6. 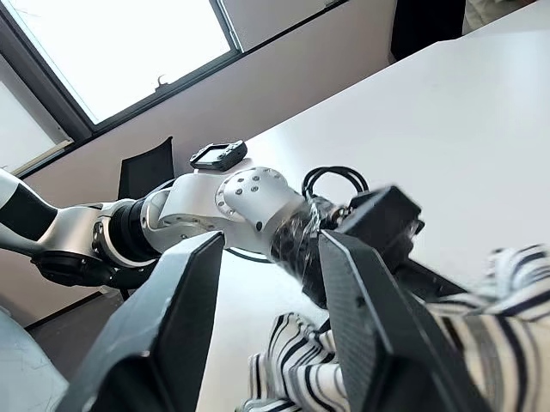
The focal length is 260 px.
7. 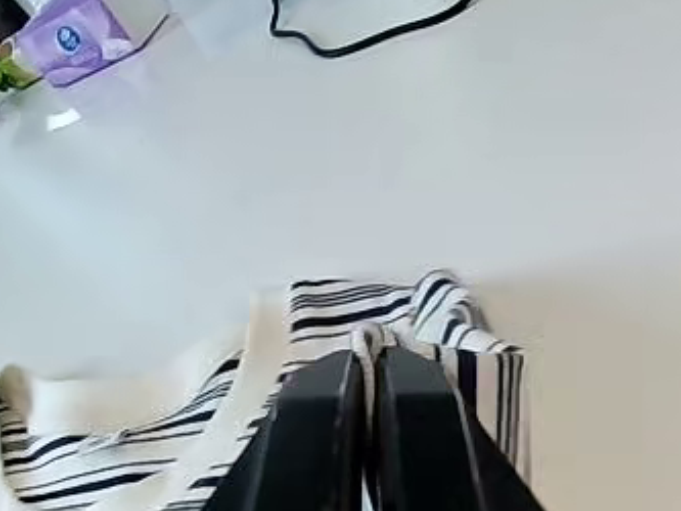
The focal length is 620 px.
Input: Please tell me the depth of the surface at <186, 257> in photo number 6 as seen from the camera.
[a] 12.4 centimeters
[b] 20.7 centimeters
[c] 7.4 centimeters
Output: c
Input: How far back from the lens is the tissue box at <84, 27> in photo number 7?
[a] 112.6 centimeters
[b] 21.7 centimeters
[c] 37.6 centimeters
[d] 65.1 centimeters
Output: d
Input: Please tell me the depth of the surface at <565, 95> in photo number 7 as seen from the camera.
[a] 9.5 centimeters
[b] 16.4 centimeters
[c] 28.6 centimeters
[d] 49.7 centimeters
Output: c
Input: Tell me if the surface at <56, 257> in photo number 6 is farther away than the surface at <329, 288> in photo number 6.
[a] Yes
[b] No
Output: a
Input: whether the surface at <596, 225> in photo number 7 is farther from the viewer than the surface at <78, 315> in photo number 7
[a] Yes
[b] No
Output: b
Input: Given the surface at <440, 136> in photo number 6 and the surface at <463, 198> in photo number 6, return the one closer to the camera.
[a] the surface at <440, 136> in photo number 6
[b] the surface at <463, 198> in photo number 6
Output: b
